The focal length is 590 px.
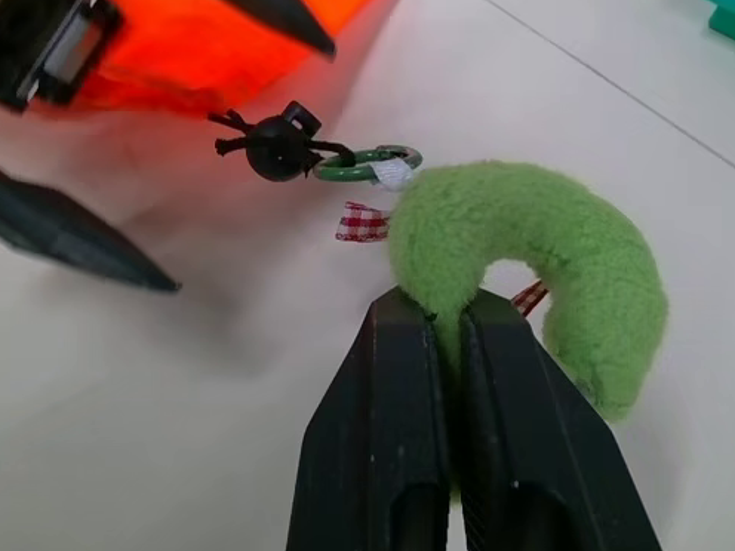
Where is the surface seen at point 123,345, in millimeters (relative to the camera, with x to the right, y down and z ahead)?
(-79, 23, 192)

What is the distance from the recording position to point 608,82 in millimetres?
312

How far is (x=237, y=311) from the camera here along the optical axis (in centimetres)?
20.4

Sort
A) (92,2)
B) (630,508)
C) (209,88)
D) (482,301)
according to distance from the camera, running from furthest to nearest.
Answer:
(209,88), (92,2), (482,301), (630,508)

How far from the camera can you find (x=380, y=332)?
2.96 inches

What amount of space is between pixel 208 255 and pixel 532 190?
0.148m

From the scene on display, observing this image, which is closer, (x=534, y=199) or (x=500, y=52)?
(x=534, y=199)

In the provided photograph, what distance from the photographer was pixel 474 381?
7.0cm

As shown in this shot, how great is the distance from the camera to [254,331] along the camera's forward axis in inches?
7.91

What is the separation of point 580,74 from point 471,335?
0.934 ft

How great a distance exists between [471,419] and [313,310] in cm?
14.3

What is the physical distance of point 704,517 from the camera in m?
0.181

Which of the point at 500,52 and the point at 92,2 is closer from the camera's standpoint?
the point at 92,2

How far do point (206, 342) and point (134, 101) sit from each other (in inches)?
4.59

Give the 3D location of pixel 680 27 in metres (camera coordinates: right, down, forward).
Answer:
(0.196, -0.155, 0.351)

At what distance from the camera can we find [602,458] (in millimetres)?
63

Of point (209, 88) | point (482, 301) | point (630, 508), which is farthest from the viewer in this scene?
point (209, 88)

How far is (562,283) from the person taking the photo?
0.313 ft

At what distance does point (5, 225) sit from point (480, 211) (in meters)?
0.122

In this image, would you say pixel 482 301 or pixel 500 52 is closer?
pixel 482 301

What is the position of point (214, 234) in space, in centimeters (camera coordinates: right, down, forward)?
(-5.7, -1.5, 21.9)

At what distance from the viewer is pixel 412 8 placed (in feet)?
1.076

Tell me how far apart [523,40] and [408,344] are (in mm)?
300
